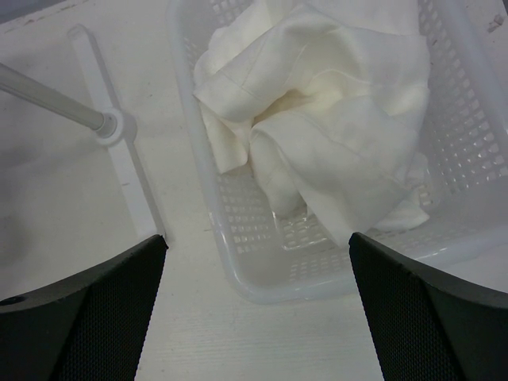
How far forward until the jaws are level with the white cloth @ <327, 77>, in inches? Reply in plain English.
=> The fingertips would come level with the white cloth @ <327, 77> after a forward move of 7.4 inches.
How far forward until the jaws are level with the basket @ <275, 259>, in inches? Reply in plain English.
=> The fingertips would come level with the basket @ <275, 259> after a forward move of 3.2 inches.
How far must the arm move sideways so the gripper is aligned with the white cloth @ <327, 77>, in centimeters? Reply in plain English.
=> Measured sideways from the fingers, the position of the white cloth @ <327, 77> is 6.4 centimeters to the right.
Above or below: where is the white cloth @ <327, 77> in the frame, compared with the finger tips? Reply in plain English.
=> The white cloth @ <327, 77> appears above the finger tips in the frame.
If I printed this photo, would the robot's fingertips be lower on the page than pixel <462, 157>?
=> Yes.
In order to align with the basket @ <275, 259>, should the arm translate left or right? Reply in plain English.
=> Aligning the TCP with the basket @ <275, 259> requires a shift to the right.
